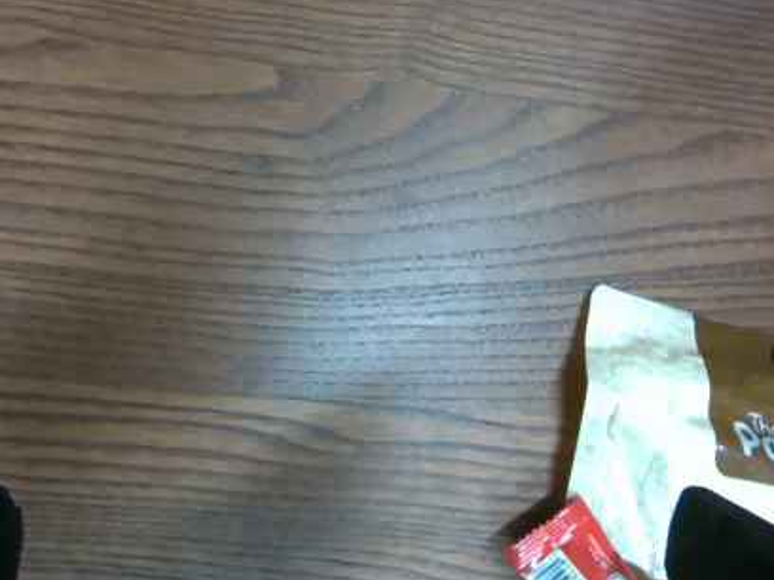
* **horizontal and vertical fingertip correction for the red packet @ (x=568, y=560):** right by 81 mm, down by 101 mm
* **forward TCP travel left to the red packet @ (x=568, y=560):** 81 mm
